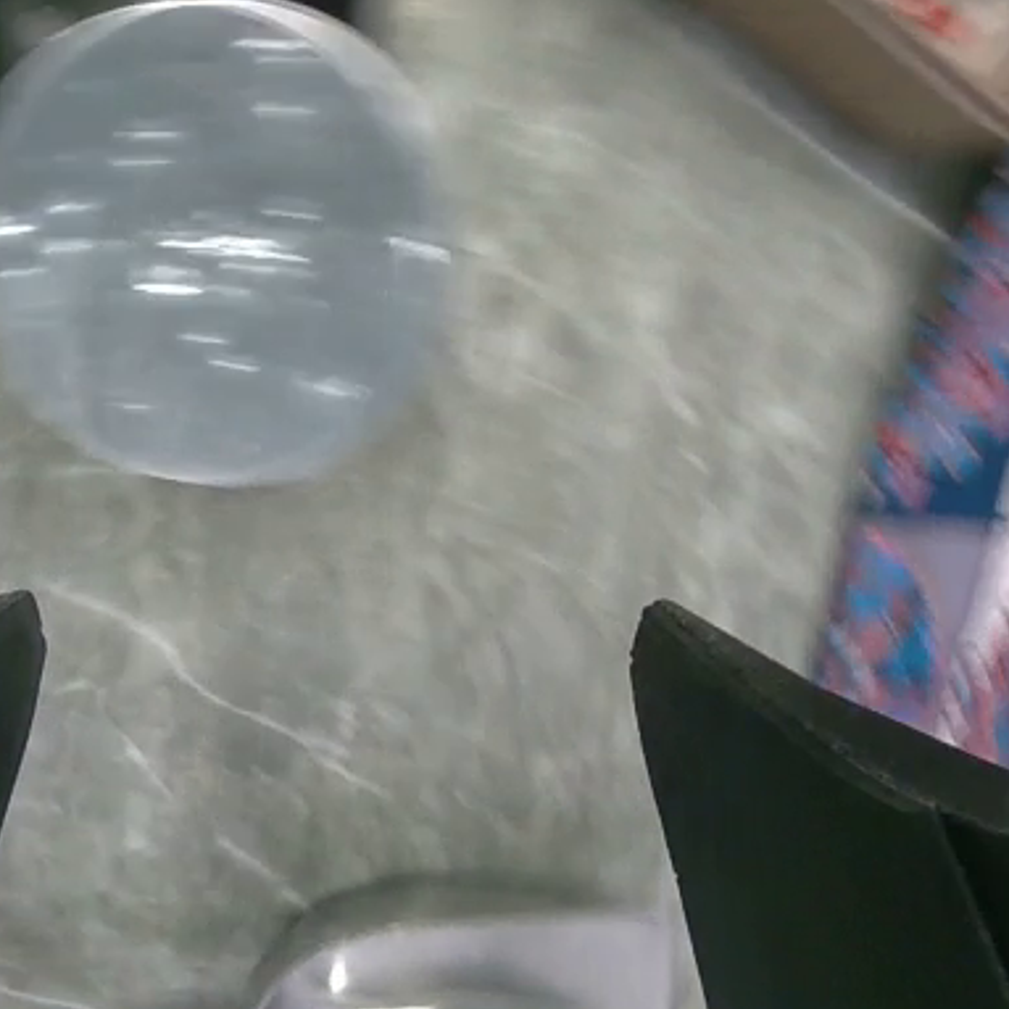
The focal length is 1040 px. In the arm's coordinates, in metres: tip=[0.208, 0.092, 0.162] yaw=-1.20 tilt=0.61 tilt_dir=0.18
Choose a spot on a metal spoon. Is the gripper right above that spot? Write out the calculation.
Metal spoon: pixel (407, 1002)
Spot straight below the gripper: (282, 412)
Error right in the picture ≈ 0.037 m
Error up in the picture ≈ -0.205 m
Picture right, in the arm's axes = (cos(yaw), sin(yaw)) = (cos(-1.20), sin(-1.20)) = (0.362, -0.932)
Picture up, in the arm's axes = (-sin(yaw), cos(yaw)) = (0.932, 0.362)
Move = error right × picture right + error up × picture up = 0.037 × (0.362, -0.932) + (-0.205) × (0.932, 0.362) = (-0.178, -0.109) m
New position = tip + move = (0.208, 0.092) + (-0.178, -0.109) = (0.030, -0.017) m
Length of the move = √((-0.178)² + (-0.109)²) = 0.209 m
Lined up (within 0.02 m)? 0.209 ≥ 0.02, so no
